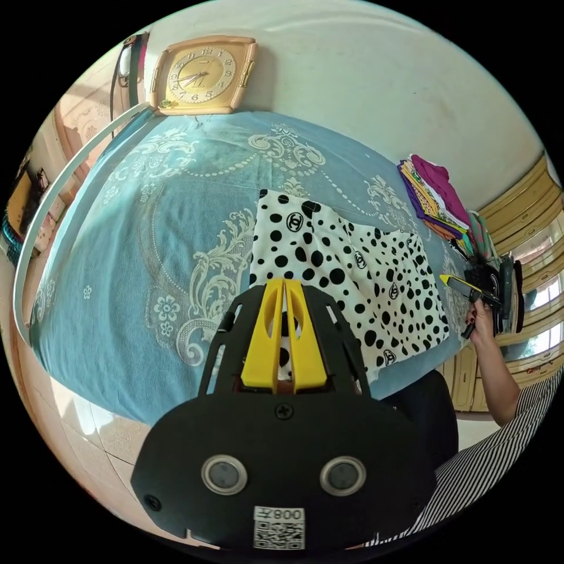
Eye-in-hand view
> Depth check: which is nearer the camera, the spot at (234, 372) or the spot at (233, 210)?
the spot at (234, 372)
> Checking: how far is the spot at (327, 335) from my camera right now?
8cm
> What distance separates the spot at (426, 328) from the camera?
35cm
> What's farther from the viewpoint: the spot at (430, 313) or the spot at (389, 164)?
the spot at (389, 164)
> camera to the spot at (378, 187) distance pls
50cm
